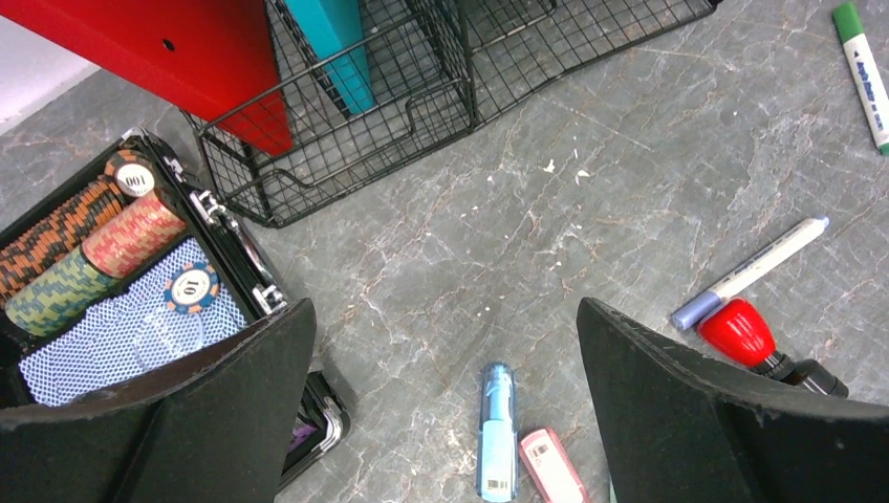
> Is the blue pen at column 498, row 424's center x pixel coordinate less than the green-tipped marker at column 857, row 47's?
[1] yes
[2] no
1
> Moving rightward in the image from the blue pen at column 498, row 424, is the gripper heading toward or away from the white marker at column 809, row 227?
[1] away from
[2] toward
2
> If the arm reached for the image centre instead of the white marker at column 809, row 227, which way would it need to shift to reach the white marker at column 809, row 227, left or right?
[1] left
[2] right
2
